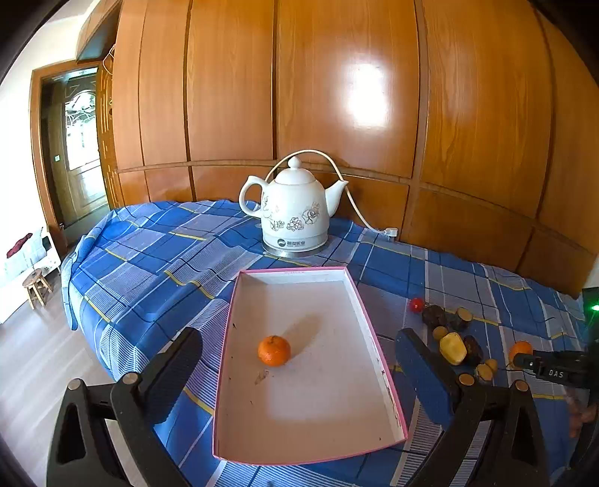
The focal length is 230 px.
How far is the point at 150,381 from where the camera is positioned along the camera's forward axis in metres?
0.062

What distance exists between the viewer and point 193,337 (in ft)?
0.311

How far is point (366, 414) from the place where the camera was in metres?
0.203

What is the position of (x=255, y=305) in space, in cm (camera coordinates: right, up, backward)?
(-6.5, -7.0, -35.1)

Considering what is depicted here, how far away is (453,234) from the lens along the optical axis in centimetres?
49.0

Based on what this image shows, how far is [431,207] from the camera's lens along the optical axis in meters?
0.491

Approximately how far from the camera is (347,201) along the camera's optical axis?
586 mm

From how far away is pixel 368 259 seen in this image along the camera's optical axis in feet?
1.529

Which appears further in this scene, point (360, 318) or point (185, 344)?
point (360, 318)

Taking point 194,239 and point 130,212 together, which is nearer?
point 194,239

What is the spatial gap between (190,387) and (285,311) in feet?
0.586

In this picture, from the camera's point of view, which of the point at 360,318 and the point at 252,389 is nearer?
the point at 252,389

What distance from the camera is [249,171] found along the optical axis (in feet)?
2.185

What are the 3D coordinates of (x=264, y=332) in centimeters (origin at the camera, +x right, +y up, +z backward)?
(-4.7, -9.8, -30.7)

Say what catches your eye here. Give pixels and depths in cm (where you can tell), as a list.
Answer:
- pink-rimmed tray (369, 315)
- white kettle (294, 210): 43.0 cm
- small tangerine (274, 350): 24.6 cm

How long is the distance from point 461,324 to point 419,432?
0.647ft

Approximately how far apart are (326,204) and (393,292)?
21.7 centimetres

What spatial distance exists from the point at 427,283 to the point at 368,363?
9.42 inches
